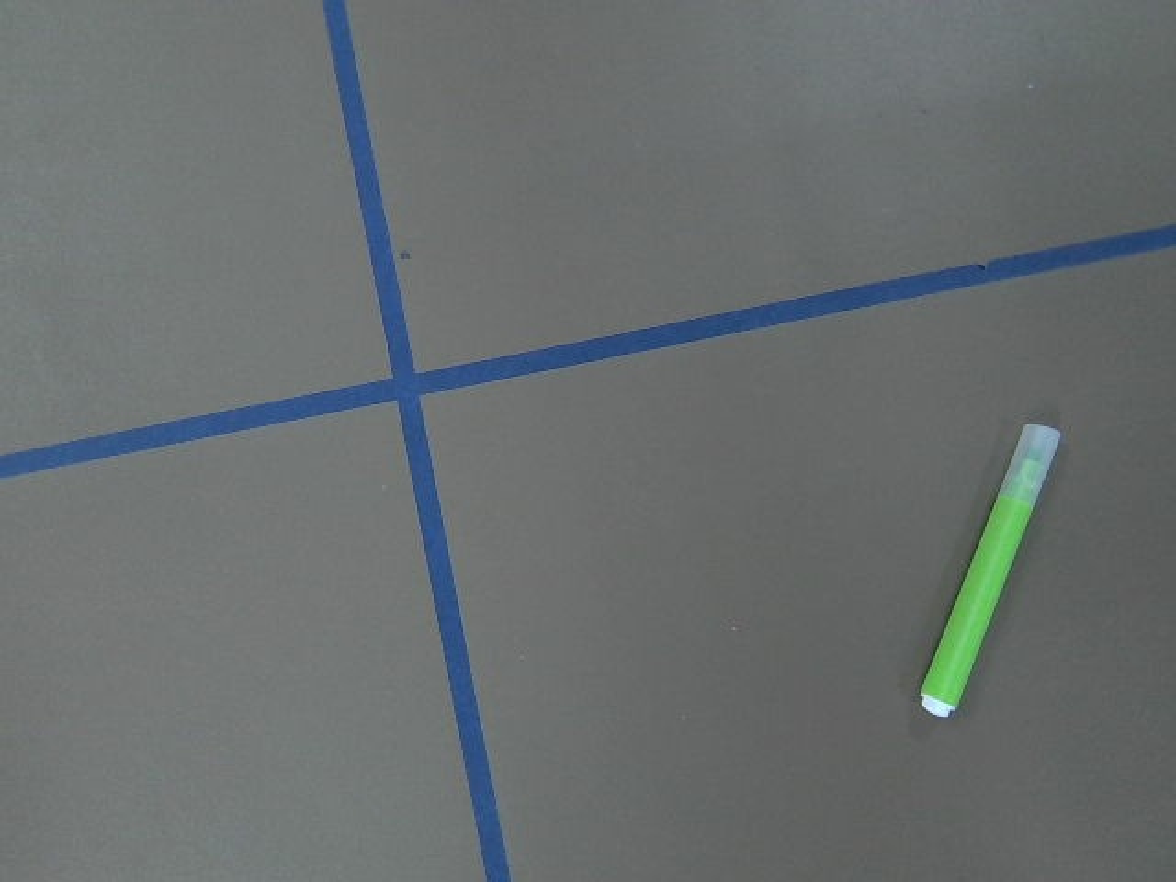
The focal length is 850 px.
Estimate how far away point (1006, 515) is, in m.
0.37
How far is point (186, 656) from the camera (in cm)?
37.2
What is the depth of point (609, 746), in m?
0.37
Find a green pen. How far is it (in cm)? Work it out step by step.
Location: (989, 572)
Endpoints: (933, 713), (1044, 425)
Size in the image = sqrt((1044 - 933)^2 + (713 - 425)^2) = 309 px
Real size ≈ 13.5 cm
Distance from the camera = focal length * real size / size in the image = 850 * 13.5 / 309 = 37.1 cm
